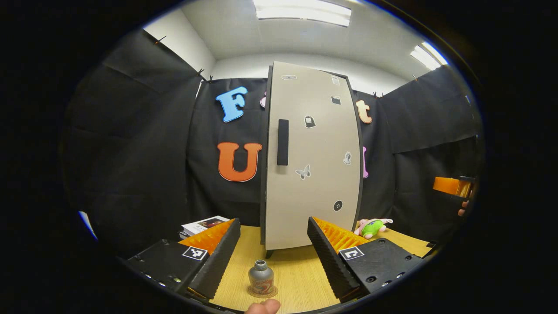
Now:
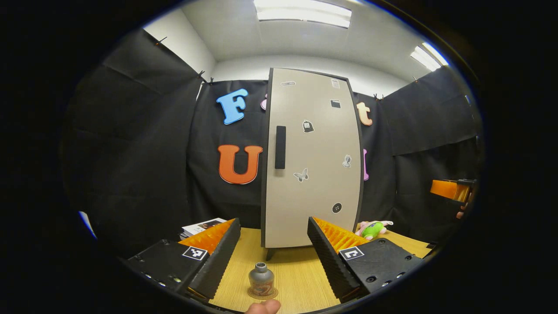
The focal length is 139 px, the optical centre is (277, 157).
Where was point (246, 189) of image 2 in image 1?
[246, 187]
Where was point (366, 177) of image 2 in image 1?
[365, 175]
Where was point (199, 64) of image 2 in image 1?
[198, 63]
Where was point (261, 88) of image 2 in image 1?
[261, 86]
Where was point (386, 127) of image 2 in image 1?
[385, 125]
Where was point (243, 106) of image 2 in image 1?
[242, 104]
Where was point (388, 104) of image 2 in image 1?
[387, 102]
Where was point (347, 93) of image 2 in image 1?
[347, 91]
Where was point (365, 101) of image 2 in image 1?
[365, 99]
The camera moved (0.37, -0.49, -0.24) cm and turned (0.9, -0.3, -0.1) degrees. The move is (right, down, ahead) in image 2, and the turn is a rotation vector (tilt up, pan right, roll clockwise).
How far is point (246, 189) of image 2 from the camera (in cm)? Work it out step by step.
Same point in image 1: (246, 187)
Lens distortion: too large to triangulate
Depth by eye ≈ 82.4 cm
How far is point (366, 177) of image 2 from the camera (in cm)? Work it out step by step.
Same point in image 1: (365, 175)
Lens distortion: too large to triangulate
Depth by eye ≈ 92.4 cm
